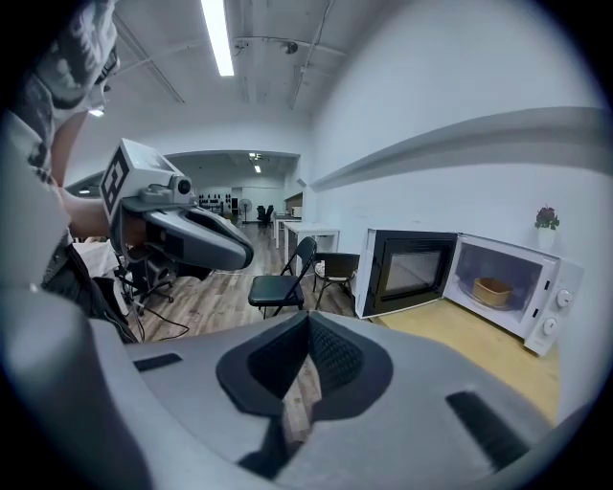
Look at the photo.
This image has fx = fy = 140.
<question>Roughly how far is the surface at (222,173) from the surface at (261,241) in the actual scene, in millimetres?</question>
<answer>2803</answer>
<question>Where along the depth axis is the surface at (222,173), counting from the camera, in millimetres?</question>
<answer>4276</answer>
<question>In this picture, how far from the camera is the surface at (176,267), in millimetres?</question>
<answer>148</answer>
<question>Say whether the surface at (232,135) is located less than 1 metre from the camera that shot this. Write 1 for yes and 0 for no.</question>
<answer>0</answer>
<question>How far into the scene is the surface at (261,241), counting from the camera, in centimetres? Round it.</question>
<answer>408</answer>
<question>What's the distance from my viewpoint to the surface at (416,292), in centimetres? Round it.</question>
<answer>37</answer>
